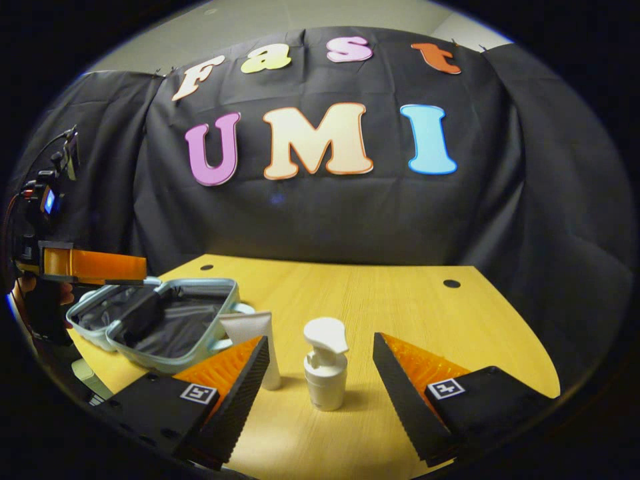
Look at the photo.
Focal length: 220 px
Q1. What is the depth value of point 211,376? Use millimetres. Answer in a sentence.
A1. Seen from the camera, point 211,376 lies at a depth of 80 mm.

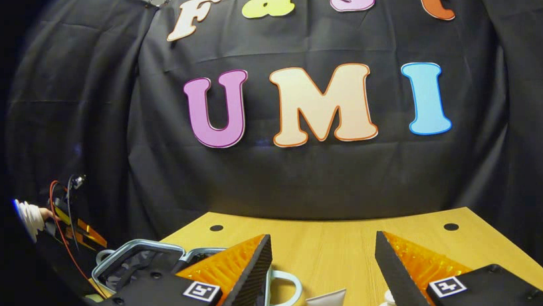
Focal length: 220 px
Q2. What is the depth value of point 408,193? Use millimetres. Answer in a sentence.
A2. Seen from the camera, point 408,193 lies at a depth of 670 mm.

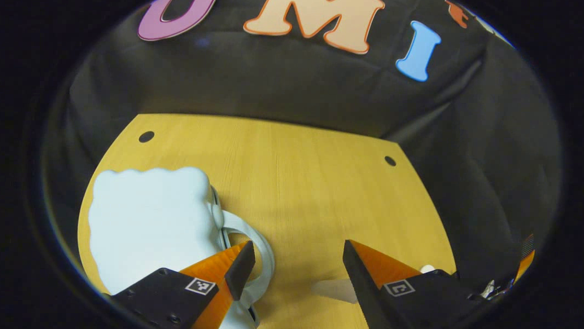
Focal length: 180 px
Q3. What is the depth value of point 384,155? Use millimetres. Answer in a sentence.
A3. Seen from the camera, point 384,155 lies at a depth of 605 mm.

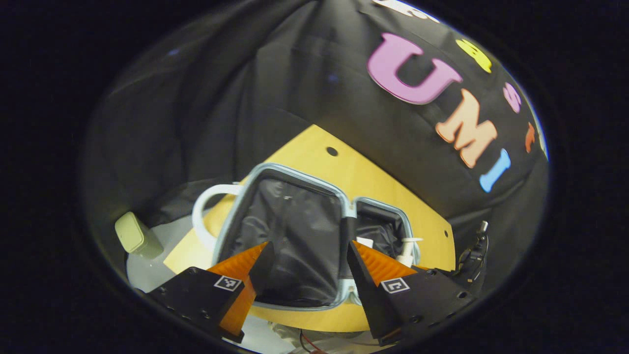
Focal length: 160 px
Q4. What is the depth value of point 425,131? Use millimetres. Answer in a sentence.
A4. Seen from the camera, point 425,131 lies at a depth of 487 mm.

